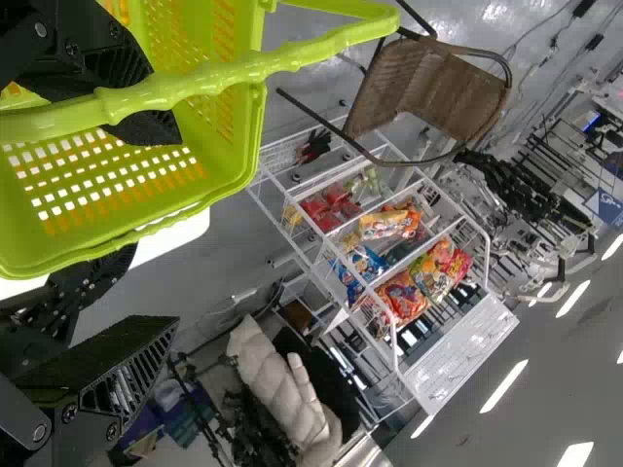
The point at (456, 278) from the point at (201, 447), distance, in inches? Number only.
132.0
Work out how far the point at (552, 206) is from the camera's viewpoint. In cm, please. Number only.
381.9
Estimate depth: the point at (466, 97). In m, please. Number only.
1.623
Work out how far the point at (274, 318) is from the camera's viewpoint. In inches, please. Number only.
156.8
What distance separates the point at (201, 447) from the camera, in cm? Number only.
387.8
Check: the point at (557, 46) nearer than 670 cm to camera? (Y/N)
Y.
